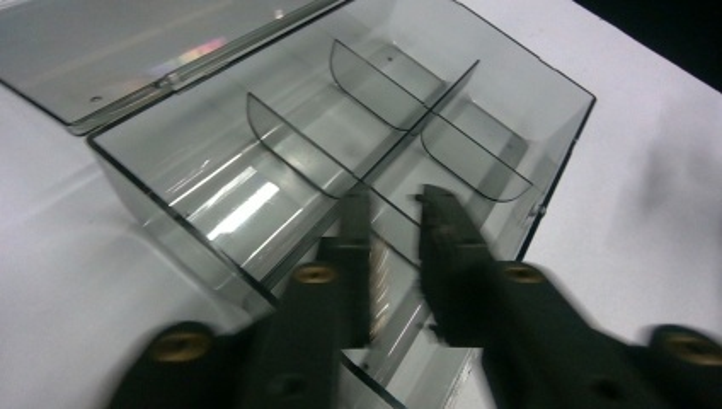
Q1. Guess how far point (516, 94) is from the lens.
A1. 20.5 cm

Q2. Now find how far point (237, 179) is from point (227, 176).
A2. 0.4 cm

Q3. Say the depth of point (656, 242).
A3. 21.0 cm

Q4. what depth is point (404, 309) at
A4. 14.9 cm

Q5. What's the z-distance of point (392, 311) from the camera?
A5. 14.8 cm

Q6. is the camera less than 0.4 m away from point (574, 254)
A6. yes

